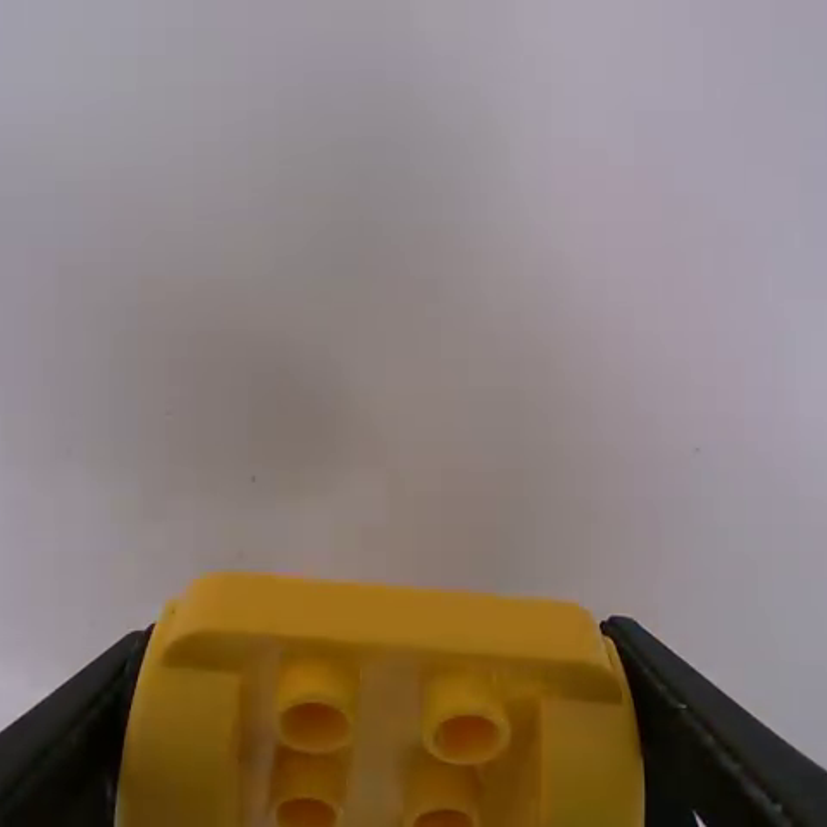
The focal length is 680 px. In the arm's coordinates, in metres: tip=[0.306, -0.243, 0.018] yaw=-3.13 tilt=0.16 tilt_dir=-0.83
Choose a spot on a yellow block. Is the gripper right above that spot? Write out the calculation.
Yellow block: pixel (385, 610)
Where the gripper would land: (376, 664)
Offset right in the picture ~ 0.002 m
Offset up in the picture ~ 0.016 m
Picture right, in the arm's axes = (cos(yaw), sin(yaw)) = (cos(-3.13), sin(-3.13)) = (-1.000, -0.012)
Picture up, in the arm's axes = (-sin(yaw), cos(yaw)) = (0.012, -1.000)
Move = offset right * picture right + offset up * picture up = 0.002 * (-1.000, -0.012) + 0.016 * (0.012, -1.000) = (-0.002, -0.016) m
Target = tip + move = (0.306, -0.243) + (-0.002, -0.016) = (0.304, -0.259) m
Length of the move = sqrt((-0.002)**2 + (-0.016)**2) = 0.016 m
Lined up (within 0.02 m)? 0.016 < 0.02, so yes
